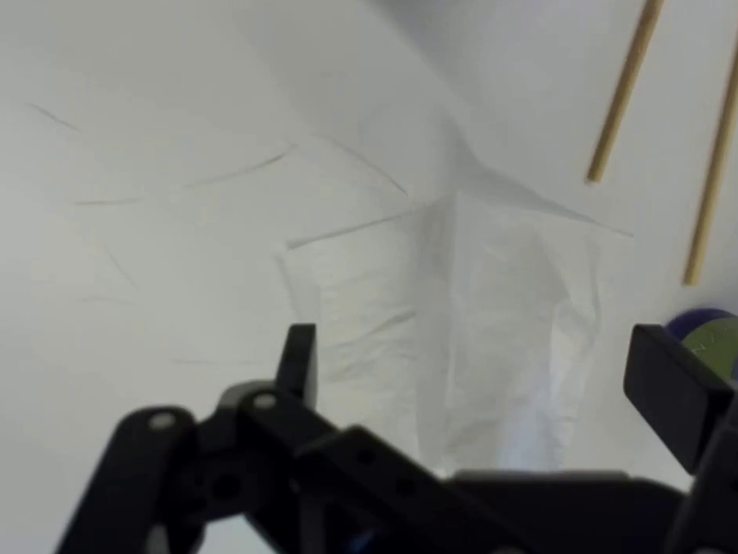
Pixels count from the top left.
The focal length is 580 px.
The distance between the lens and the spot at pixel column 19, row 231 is 23 cm.
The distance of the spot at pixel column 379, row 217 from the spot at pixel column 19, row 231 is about 15 cm.
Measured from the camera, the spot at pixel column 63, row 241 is 23 cm away.
